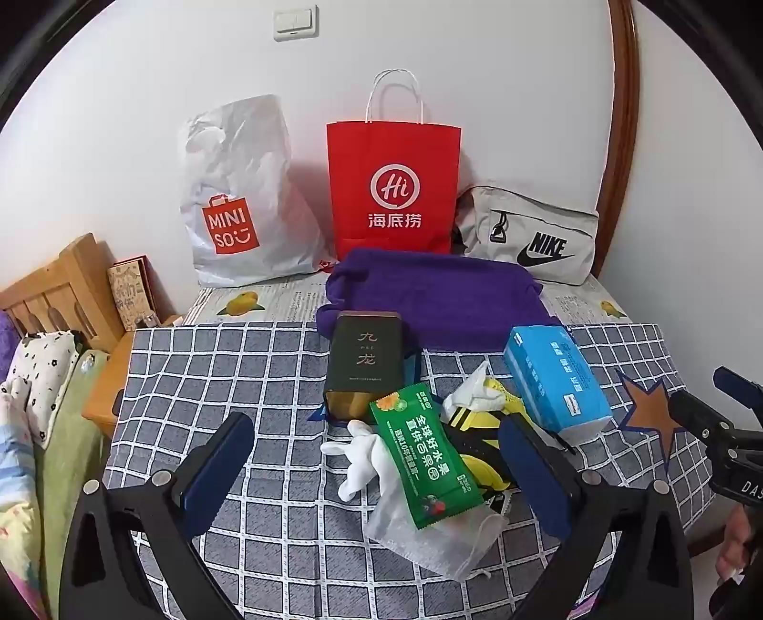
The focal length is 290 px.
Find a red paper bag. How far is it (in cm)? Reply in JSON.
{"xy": [393, 191], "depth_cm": 47.2}
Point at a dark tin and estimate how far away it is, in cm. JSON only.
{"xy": [365, 362], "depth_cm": 29.7}
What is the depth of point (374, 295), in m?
0.48
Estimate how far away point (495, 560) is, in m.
0.19
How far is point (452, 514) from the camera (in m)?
0.19
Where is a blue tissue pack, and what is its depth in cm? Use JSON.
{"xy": [552, 382], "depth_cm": 28.1}
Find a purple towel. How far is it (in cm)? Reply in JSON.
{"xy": [438, 295], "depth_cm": 48.6}
